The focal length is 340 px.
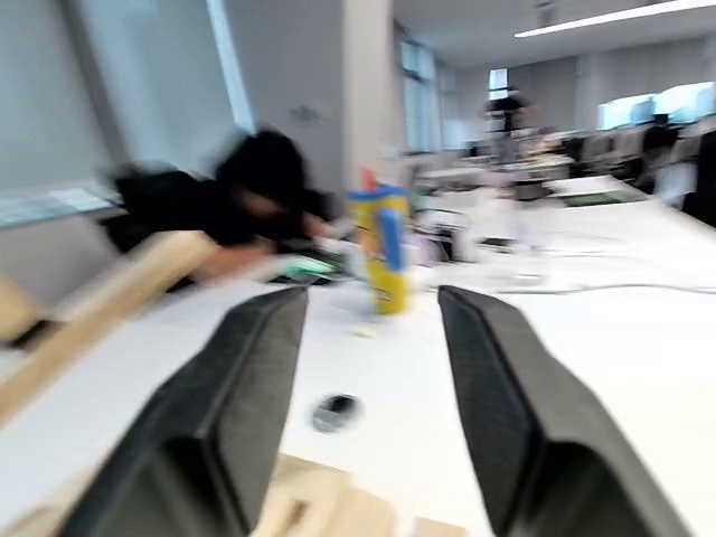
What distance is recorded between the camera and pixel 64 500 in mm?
302

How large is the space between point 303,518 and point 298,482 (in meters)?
0.029

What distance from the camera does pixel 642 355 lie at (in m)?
0.386

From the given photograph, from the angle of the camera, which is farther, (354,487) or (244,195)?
(244,195)

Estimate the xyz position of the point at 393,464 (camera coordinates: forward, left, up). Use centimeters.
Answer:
(29.2, -2.7, -15.5)

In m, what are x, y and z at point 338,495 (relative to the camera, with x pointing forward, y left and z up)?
(0.248, 0.017, -0.153)

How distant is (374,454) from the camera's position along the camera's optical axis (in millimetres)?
306

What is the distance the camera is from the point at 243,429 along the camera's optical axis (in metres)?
0.062

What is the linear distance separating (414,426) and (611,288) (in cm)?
43.7

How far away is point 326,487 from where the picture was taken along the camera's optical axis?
10.01 inches

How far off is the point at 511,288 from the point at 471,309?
58.2 cm

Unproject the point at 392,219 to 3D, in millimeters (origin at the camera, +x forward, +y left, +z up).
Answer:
(485, -43, 94)

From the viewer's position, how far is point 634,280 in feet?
1.855

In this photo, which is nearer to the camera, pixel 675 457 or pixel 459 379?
pixel 459 379

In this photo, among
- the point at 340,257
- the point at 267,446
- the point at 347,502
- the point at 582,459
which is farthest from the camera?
the point at 340,257

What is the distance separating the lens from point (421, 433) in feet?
1.053

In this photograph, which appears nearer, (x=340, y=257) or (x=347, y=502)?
(x=347, y=502)

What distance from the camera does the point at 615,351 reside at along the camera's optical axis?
0.397 meters

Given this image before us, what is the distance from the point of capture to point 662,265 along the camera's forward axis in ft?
1.997

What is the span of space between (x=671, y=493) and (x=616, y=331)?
0.245 m

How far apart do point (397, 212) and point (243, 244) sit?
0.665 m

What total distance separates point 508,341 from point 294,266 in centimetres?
80.8

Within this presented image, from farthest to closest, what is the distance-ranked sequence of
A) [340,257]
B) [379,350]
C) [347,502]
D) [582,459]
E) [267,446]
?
[340,257]
[379,350]
[347,502]
[267,446]
[582,459]
